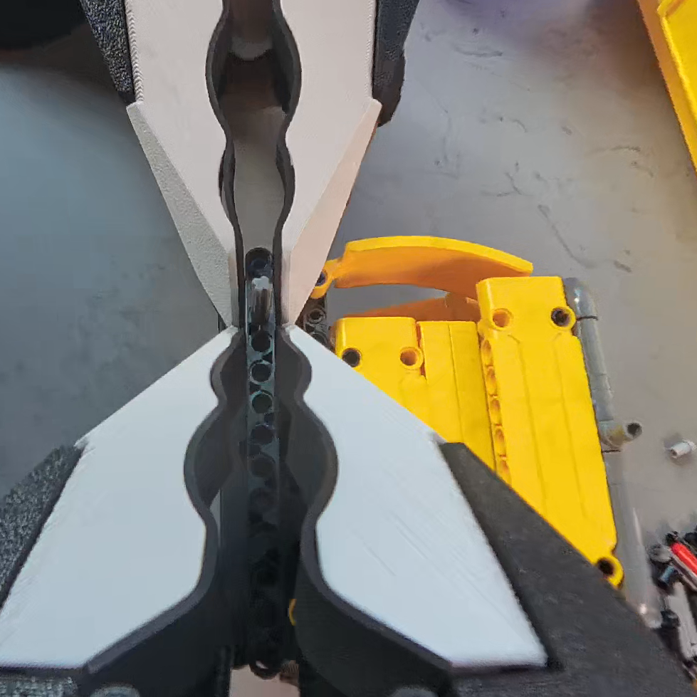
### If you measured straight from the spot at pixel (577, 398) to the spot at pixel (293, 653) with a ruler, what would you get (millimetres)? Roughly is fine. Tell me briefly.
Approximately 97 millimetres.

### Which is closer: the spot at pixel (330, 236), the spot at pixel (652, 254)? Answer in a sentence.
The spot at pixel (330, 236) is closest.

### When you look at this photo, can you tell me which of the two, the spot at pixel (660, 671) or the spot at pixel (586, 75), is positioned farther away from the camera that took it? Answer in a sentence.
The spot at pixel (586, 75) sits farther back.

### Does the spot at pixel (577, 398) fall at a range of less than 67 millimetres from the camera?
Nope.

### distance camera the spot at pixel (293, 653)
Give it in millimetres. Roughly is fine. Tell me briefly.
117 millimetres from the camera.

